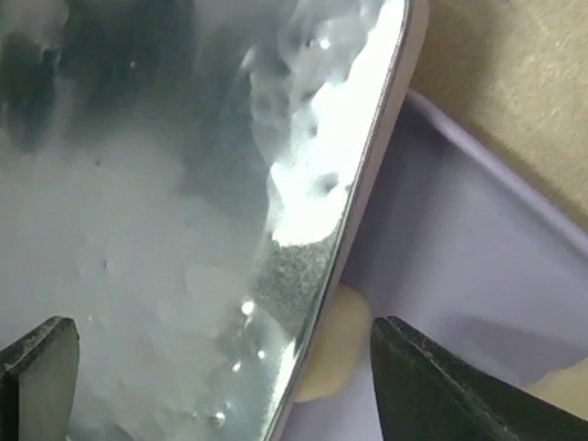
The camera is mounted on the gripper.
Can you tell me which is farther away, the spot at (x=3, y=222) or the spot at (x=509, y=209)? Answer in a sentence. -> The spot at (x=3, y=222) is further away.
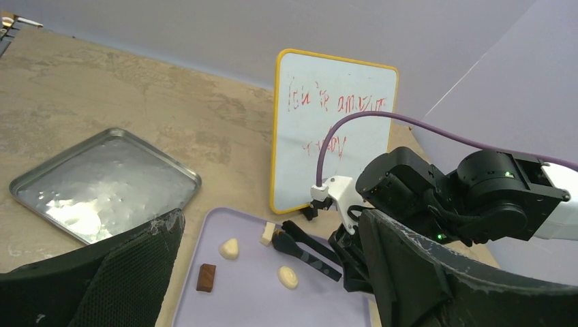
Can you tell me which is farther away, the spot at (x=230, y=131) or the spot at (x=226, y=175)? Answer in a sentence. -> The spot at (x=230, y=131) is further away.
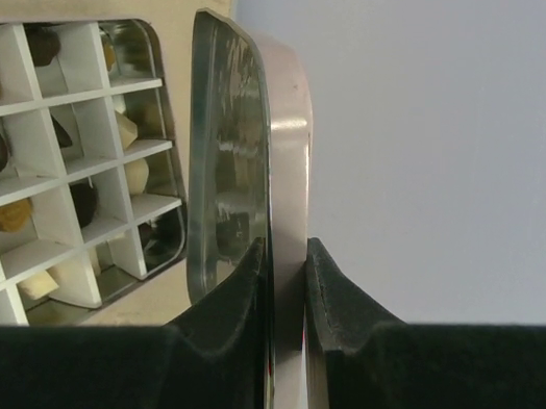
Can you tell me which is farther away, the spot at (x=403, y=304) or the spot at (x=103, y=223)? Answer in a sentence. -> The spot at (x=403, y=304) is further away.
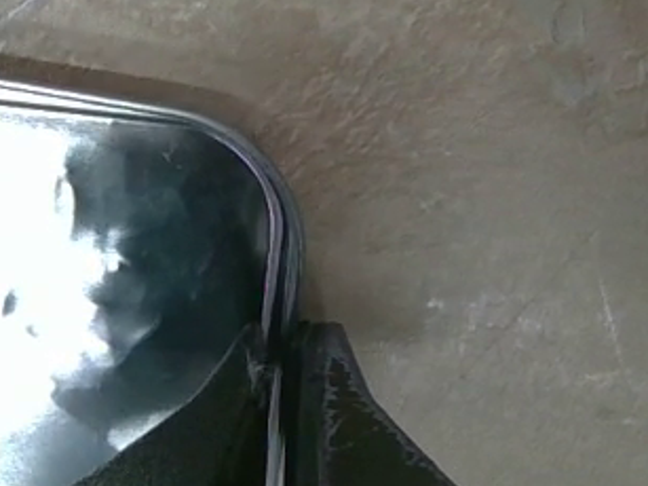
Can you tell me which is farther away, the spot at (x=250, y=394) or the spot at (x=547, y=7)? Answer in a sentence. -> The spot at (x=547, y=7) is further away.
